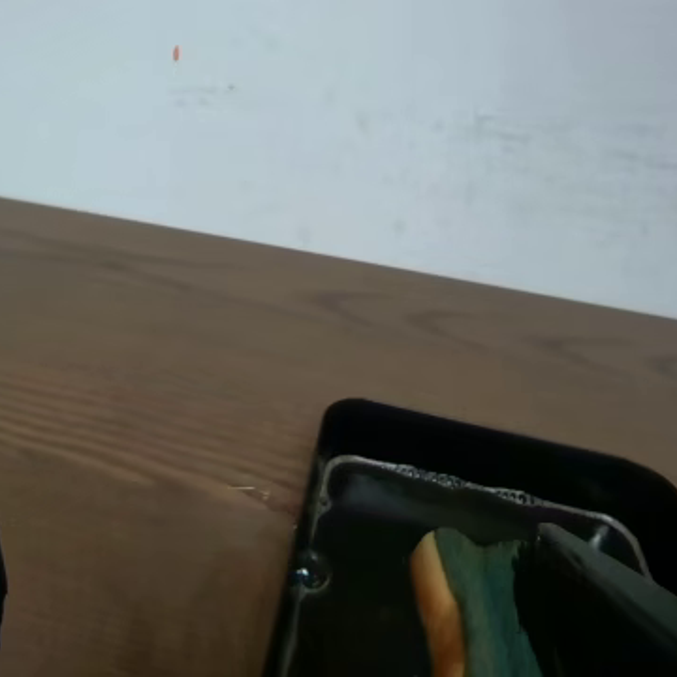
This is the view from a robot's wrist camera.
Operator: Straight-line distance, gripper fingertips to the small rectangular tray at pixel 418,472 (cm)?
Robot: 26.6
